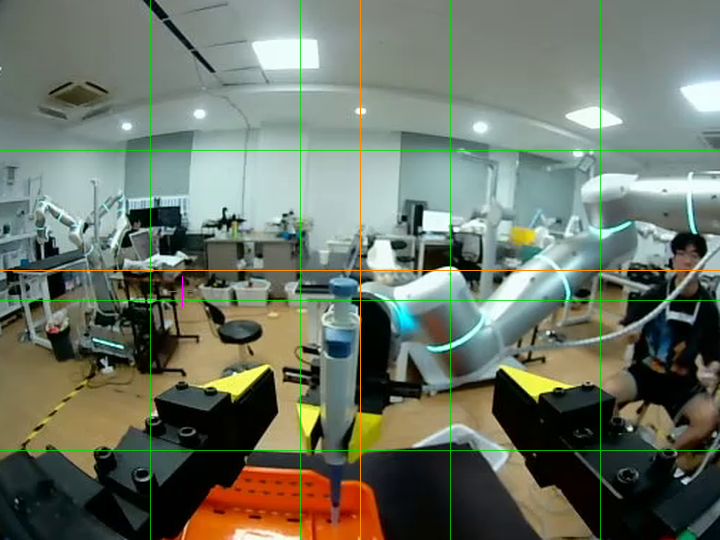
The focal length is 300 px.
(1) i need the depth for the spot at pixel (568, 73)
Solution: 6 ft
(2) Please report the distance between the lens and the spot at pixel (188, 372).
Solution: 6 ft
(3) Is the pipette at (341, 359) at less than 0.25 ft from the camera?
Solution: no
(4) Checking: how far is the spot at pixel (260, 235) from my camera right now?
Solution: 12 ft
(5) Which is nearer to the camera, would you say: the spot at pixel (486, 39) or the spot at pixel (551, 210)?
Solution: the spot at pixel (486, 39)
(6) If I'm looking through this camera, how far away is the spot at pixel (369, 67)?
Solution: 8 ft
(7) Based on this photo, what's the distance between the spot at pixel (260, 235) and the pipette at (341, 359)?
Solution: 13 ft
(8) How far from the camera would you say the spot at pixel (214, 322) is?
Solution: 5 ft
